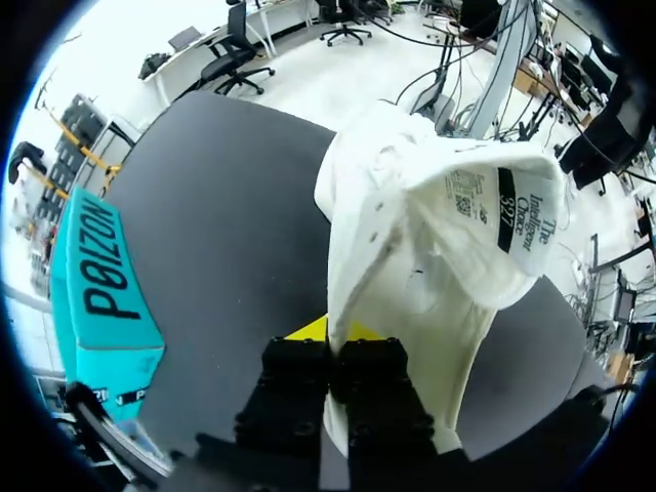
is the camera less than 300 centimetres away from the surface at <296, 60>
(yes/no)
yes
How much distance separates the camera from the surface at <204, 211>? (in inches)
11.0 inches
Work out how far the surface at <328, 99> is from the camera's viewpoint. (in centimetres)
140.5 centimetres
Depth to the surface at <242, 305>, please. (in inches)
9.0 inches
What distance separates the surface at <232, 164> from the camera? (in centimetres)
30.0 centimetres
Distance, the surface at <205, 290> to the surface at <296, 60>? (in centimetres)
255.1 centimetres
